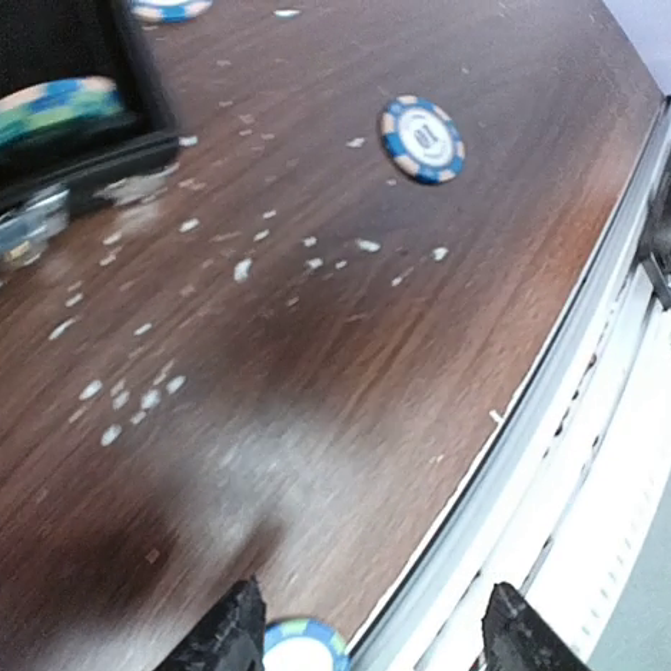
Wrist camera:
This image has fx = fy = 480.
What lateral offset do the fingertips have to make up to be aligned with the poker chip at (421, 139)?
0.7 inches right

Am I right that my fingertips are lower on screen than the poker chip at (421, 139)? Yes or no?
Yes

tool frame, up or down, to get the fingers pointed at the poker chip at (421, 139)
Up

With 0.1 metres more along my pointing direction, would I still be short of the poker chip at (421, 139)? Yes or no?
Yes

